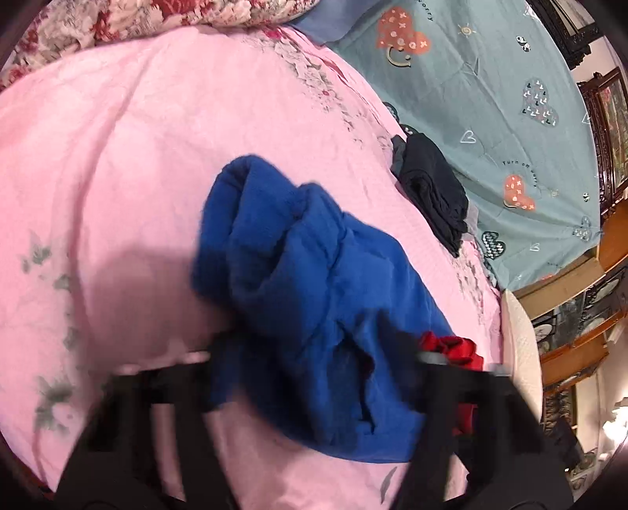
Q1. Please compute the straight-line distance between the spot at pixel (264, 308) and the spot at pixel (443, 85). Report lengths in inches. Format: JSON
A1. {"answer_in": 26.7}

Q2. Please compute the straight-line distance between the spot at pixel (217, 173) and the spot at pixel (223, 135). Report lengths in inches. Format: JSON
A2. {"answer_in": 1.8}

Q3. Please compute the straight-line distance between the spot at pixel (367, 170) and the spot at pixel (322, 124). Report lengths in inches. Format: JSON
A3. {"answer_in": 3.8}

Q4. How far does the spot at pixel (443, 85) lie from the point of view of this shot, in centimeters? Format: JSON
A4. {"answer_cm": 45.5}

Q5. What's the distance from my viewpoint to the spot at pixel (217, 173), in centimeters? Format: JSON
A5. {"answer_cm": 15.7}

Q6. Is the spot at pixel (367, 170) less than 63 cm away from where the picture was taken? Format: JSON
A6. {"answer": true}

